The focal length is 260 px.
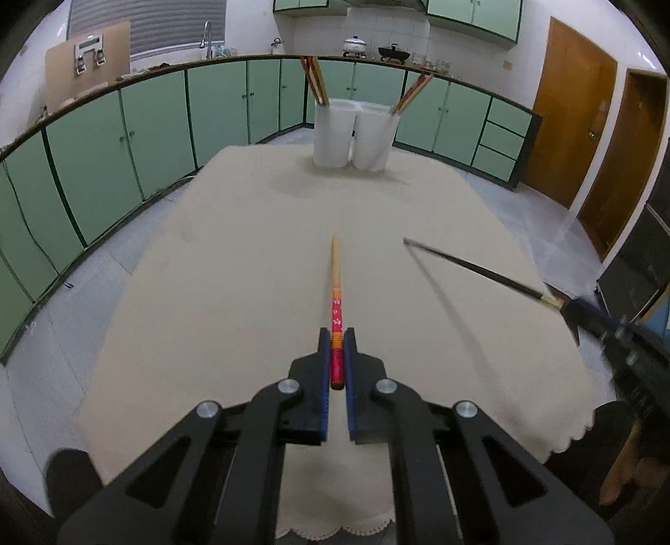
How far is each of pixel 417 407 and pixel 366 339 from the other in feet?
0.539

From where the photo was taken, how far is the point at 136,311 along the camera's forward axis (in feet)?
0.707

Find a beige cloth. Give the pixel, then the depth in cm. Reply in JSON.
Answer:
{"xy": [249, 259], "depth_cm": 28.3}

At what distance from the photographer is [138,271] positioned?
0.252 m

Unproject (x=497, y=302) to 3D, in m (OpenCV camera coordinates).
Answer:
(0.199, 0.036, 0.273)

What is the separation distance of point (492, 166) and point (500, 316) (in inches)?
87.27

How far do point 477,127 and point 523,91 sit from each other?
2.909 ft

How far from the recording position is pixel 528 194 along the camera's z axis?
195.9cm

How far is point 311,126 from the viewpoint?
235.2cm

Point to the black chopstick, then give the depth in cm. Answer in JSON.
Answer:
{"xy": [474, 267], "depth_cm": 30.9}

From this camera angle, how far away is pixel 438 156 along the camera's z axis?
203.6cm

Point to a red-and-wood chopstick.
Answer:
[335,287]

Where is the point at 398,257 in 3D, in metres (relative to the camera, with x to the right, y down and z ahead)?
(0.076, -0.018, 0.307)

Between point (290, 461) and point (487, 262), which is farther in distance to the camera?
point (487, 262)

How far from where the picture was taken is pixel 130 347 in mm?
187

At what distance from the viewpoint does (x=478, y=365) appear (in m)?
0.214

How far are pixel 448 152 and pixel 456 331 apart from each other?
7.343 feet

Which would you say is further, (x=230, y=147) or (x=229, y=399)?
(x=230, y=147)

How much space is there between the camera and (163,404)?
0.526ft

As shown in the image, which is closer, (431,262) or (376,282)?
(376,282)
